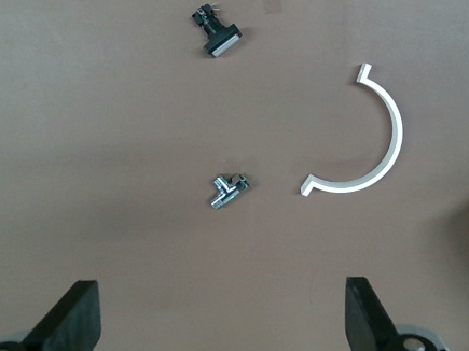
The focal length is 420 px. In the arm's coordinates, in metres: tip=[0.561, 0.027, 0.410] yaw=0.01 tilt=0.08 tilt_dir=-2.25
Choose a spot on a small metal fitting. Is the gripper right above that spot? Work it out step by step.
Small metal fitting: at (232, 187)
Where the gripper would land: (258, 131)
Offset right in the image: about -0.037 m
Offset up in the image: about -0.075 m
Image right, in the arm's axes = (cos(yaw), sin(yaw)) = (cos(0.01), sin(0.01)) = (1.000, 0.010)
Image up, in the arm's axes = (-sin(yaw), cos(yaw)) = (-0.010, 1.000)
Move = offset right * image right + offset up * image up = -0.037 * (1.000, 0.010) + (-0.075) * (-0.010, 1.000) = (-0.036, -0.075) m
New position = tip + move = (0.561, 0.027) + (-0.036, -0.075) = (0.525, -0.048) m
Length of the move = sqrt((-0.036)^2 + (-0.075)^2) = 0.083 m
Lined up (within 0.02 m)? 0.083 >= 0.02, so no
